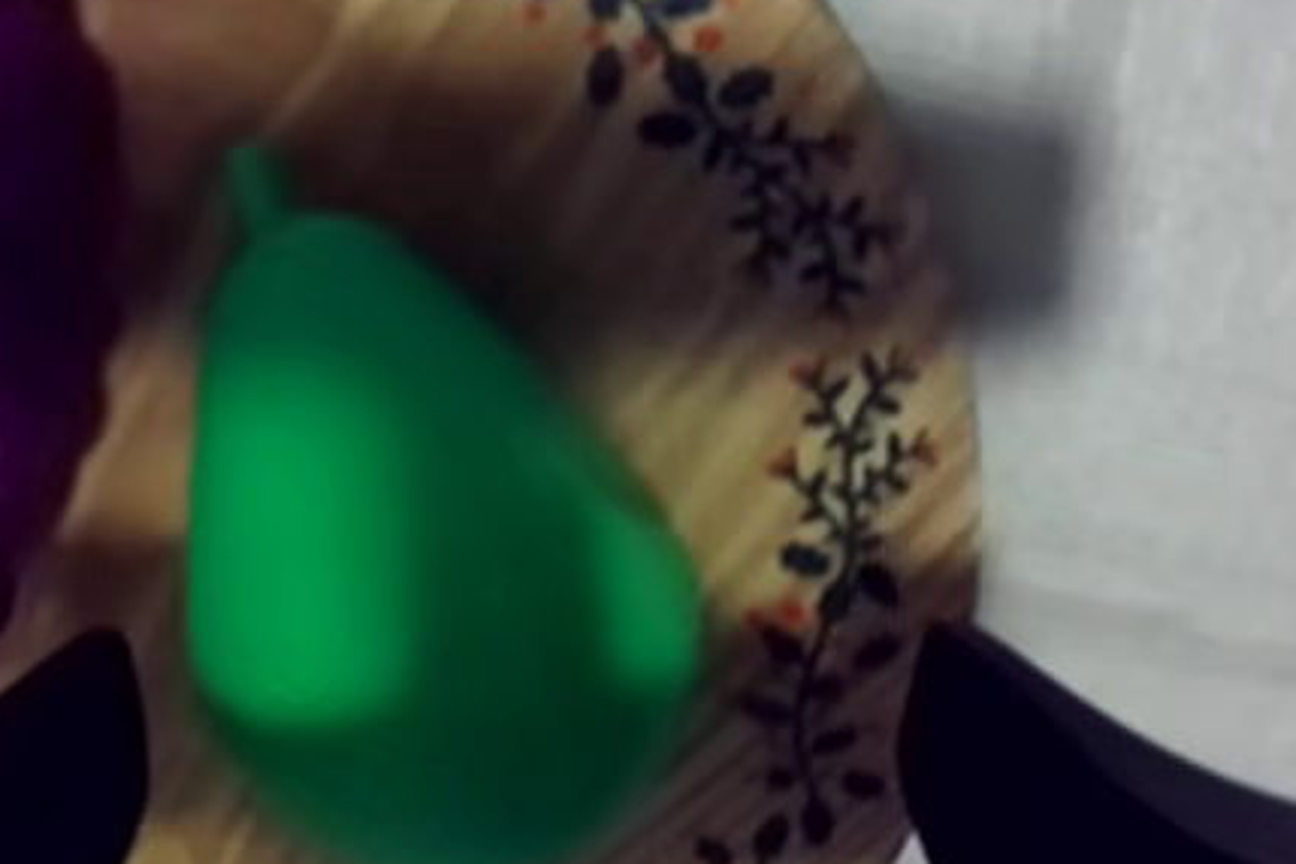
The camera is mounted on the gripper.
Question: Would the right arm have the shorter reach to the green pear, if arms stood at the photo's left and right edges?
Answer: No

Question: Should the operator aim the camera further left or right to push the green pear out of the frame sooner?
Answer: Right

